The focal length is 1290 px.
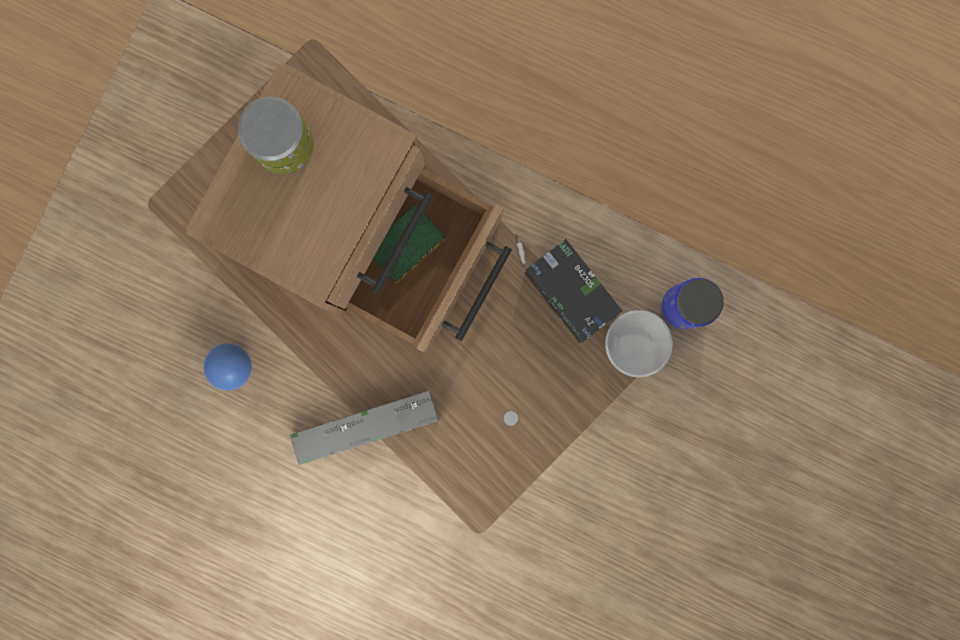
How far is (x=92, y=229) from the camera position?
1.844 m

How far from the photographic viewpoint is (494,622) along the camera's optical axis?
1.824 metres

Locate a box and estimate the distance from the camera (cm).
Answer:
(572, 291), 176.9 cm

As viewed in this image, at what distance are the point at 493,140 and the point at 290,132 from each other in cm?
107.2

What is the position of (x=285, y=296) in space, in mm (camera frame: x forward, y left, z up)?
(1840, 278, 34)

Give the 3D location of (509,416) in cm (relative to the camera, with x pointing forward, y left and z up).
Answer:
(183.2, -4.2, -13.7)

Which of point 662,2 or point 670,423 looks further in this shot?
point 662,2

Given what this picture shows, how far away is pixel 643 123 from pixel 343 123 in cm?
105.5

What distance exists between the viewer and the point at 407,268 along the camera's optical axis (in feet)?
5.876

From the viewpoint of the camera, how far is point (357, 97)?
6.071 feet

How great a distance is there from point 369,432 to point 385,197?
0.374 meters

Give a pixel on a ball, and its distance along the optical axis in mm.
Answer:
(227, 366), 1771 mm

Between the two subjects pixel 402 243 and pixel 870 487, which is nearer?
pixel 402 243

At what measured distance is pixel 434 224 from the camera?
179.4 centimetres

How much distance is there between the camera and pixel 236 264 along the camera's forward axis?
6.042ft

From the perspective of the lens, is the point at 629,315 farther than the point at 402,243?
Yes

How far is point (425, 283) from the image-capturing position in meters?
1.830

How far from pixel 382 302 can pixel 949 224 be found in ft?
4.119

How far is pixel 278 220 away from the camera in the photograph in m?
1.576
